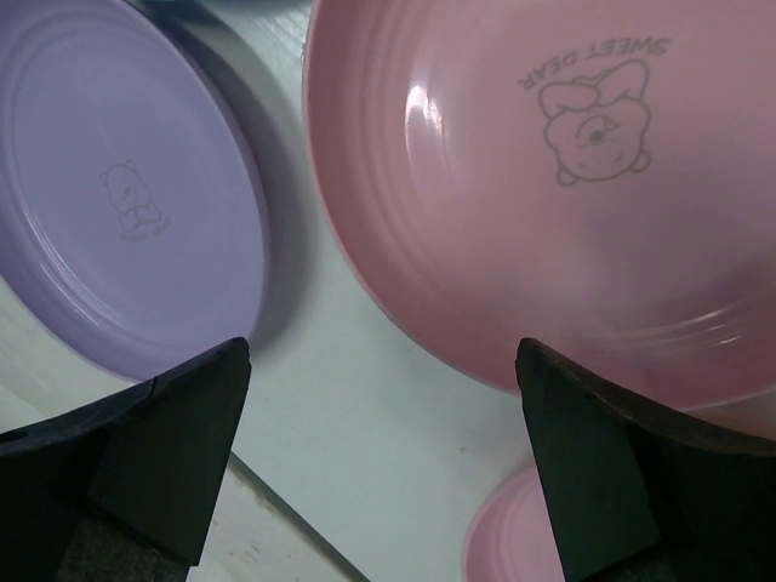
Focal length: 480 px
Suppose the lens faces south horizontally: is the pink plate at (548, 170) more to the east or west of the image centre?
West

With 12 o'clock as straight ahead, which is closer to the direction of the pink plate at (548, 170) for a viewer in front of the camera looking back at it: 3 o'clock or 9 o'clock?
9 o'clock

